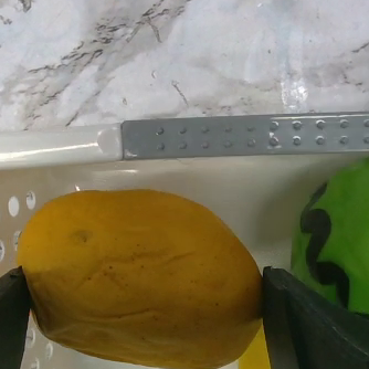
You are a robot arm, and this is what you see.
Before I do anything, I need to know how wide the orange-yellow fruit near (140, 254) is.
=> approx. 7.8cm
How far is the orange-yellow fruit near (140, 254) from where the picture was taken?
=> approx. 12.9cm
